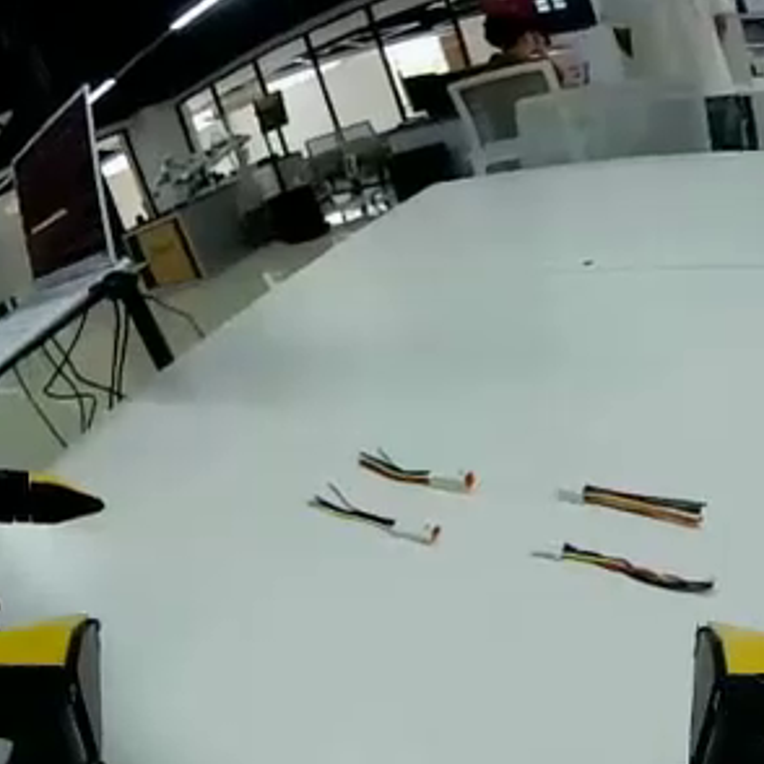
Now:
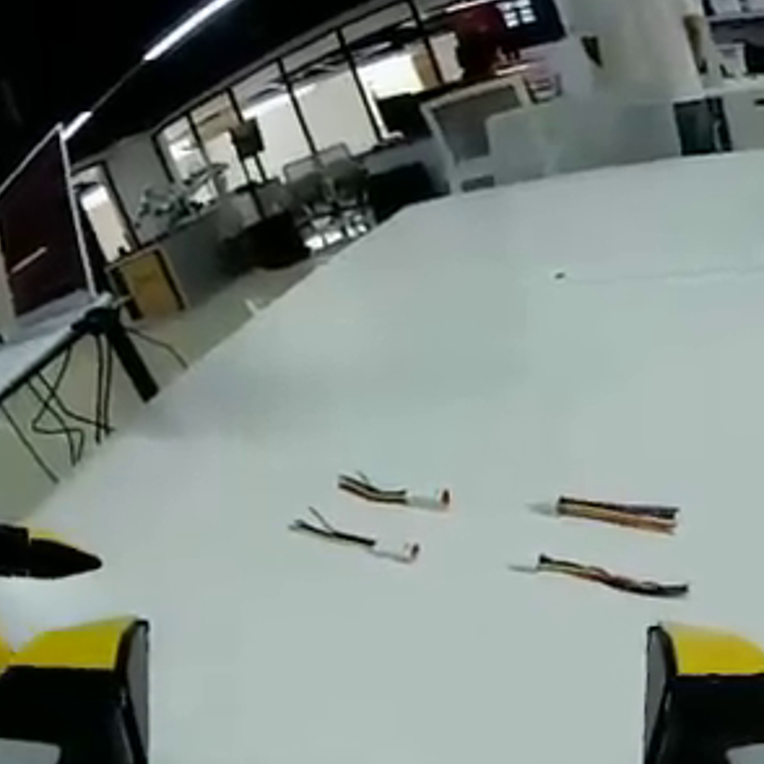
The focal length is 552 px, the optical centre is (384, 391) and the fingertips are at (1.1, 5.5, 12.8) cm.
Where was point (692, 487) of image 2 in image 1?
[719, 477]
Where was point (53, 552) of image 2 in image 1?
[55, 495]
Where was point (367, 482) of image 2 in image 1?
[388, 460]
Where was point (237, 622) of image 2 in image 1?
[247, 598]
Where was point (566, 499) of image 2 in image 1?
[592, 487]
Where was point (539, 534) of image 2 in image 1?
[563, 521]
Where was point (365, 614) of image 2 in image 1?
[382, 596]
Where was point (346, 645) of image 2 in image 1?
[362, 627]
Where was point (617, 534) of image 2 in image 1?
[642, 525]
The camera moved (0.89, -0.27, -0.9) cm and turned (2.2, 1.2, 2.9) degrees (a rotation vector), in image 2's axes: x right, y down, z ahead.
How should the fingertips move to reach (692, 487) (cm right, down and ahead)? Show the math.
Match in image 1: (719, 477)
Lens distortion: too large to triangulate
Estimated depth: about 26.7 cm
Right of the camera: about 17.0 cm
Down from the camera: about 5.3 cm
From the fingertips = (right, down, depth) - fingertips = (17.0, 5.3, 26.7) - (1.1, 5.5, 12.8) = (15.9, -0.2, 13.9) cm
Is that point where the fingertips would close? no
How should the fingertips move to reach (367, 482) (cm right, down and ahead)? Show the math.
Match in image 1: (388, 460)
Lens distortion: small
With the camera's turn undone = (388, 460) rotated by (-2.2, -1.2, -2.9) degrees = (380, 482)
Parallax in x = 380 - 367 = 13 px
Pixels from centre = 380 - 384 = -4 px
Depth = (focal length * move right - pixels from centre * move ahead) / parallax = (552 * 0.89 - (-4) * (-0.9)) / 13 = (491.28 - 3.6) / 13 = 487.68 / 13 = 37.5 cm
Right of the camera = (x - centre x) * depth / focal length = (367 - 384) * 37.5 / 552 = -1.2 cm
Down from the camera = (y - centre y) * depth / focal length = (482 - 391) * 37.5 / 552 = 6.2 cm
From the fingertips = (right, down, depth) - fingertips = (-1.2, 6.2, 37.5) - (1.1, 5.5, 12.8) = (-2.3, 0.7, 24.7) cm
Is that point where the fingertips would close? no
